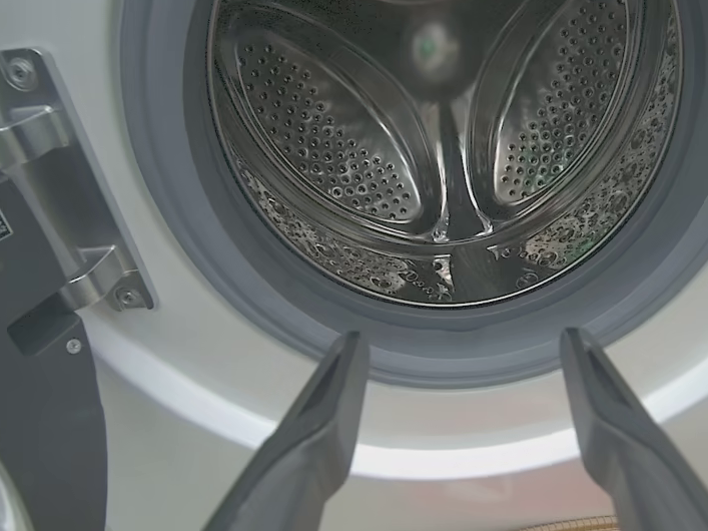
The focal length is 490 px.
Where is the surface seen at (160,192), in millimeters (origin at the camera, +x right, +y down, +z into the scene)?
(-90, -35, 253)

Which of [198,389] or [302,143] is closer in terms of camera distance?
[198,389]

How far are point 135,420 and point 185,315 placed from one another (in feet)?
0.250

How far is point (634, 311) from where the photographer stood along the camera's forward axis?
0.271m

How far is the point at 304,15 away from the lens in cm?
45.9

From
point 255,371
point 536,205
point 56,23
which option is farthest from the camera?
point 536,205

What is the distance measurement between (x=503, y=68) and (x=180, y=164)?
37.0 centimetres

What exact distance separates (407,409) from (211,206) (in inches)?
6.87

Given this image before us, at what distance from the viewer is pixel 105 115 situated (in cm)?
23.6

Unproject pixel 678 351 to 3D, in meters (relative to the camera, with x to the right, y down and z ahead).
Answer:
(0.207, 0.056, 0.285)

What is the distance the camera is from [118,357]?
301mm

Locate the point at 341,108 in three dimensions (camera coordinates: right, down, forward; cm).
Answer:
(-1.1, -16.2, 51.6)

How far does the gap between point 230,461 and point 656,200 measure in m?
0.312

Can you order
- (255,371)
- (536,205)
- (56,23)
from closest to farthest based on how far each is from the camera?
(56,23) < (255,371) < (536,205)

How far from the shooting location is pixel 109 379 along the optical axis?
1.000 ft

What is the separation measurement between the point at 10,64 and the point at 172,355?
0.165 metres

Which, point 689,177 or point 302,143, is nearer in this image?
point 689,177

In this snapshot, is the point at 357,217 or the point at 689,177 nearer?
the point at 689,177

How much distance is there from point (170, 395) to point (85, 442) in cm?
6.1

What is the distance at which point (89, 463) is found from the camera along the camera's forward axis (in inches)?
10.21

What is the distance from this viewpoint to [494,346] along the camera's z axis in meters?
0.306

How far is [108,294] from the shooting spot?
0.287 metres

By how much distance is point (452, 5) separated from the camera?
17.40 inches
